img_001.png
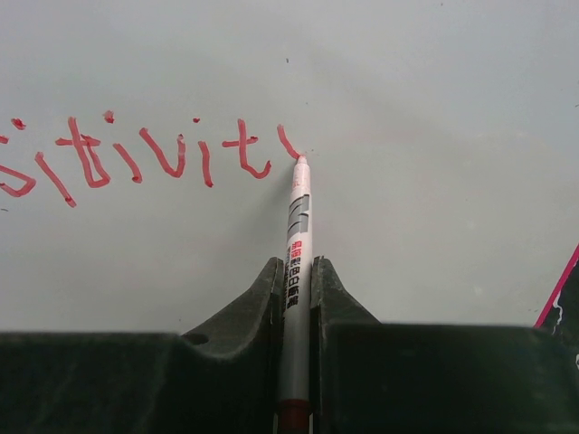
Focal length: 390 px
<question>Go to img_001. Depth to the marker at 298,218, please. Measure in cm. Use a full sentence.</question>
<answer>Seen from the camera, the marker at 298,218 lies at a depth of 15.2 centimetres.</answer>
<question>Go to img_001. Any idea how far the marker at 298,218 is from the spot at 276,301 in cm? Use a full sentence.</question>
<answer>The real-world distance between the marker at 298,218 and the spot at 276,301 is approximately 5.6 centimetres.</answer>
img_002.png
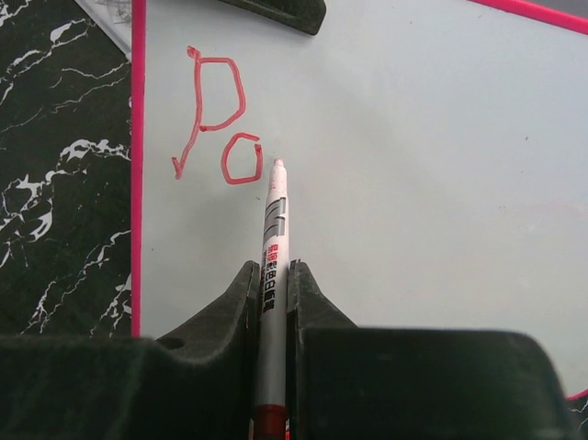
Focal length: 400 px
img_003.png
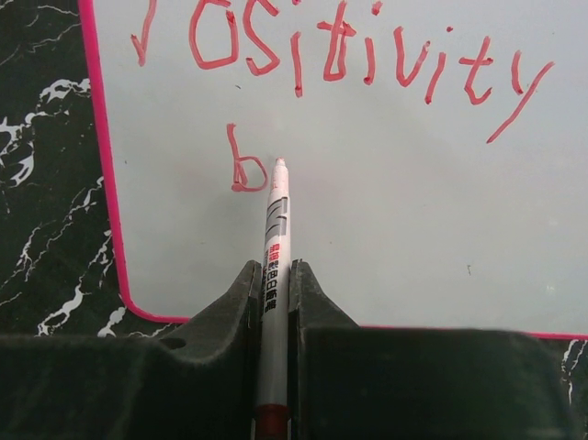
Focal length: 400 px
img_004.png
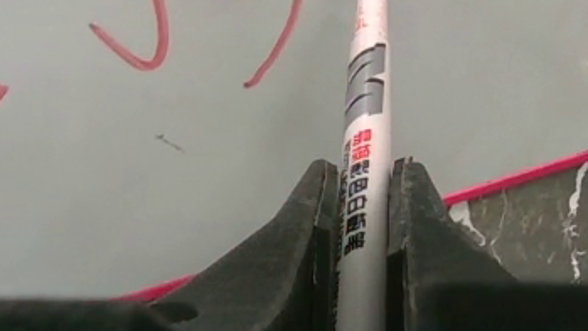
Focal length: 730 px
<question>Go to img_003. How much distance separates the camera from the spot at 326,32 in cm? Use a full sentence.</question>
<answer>The spot at 326,32 lies at roughly 18.2 centimetres from the camera.</answer>
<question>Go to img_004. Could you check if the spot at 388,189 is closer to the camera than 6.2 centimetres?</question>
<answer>no</answer>
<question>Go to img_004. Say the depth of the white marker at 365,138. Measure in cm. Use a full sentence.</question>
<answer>In camera coordinates, the white marker at 365,138 has a depth of 14.9 centimetres.</answer>
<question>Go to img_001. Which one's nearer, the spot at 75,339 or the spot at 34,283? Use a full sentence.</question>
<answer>Between the spot at 75,339 and the spot at 34,283, the one closer to the camera is the spot at 75,339.</answer>
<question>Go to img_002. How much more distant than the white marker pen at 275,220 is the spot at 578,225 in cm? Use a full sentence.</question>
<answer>The spot at 578,225 is more remote from the camera than the white marker pen at 275,220 by 11.7 centimetres.</answer>
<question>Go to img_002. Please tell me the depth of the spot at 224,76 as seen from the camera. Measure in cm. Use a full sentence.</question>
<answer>The spot at 224,76 lies at roughly 18.7 centimetres from the camera.</answer>
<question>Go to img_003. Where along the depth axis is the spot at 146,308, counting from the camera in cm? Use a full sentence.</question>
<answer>Looking through the camera, the spot at 146,308 is about 27.7 centimetres away.</answer>
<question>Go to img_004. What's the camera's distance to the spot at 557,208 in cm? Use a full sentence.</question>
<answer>Measured from the camera, the spot at 557,208 is 31.7 centimetres away.</answer>
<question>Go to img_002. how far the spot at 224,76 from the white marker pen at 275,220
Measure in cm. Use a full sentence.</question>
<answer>The estimated distance from the white marker pen at 275,220 to the spot at 224,76 is 8.7 centimetres.</answer>
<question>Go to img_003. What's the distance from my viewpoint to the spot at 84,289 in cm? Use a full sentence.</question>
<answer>Measured from the camera, the spot at 84,289 is 30.6 centimetres away.</answer>
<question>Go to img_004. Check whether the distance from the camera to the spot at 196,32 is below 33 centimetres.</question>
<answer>yes</answer>
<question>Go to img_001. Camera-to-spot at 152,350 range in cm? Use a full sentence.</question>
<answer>The camera is separated from the spot at 152,350 by 3.4 centimetres.</answer>
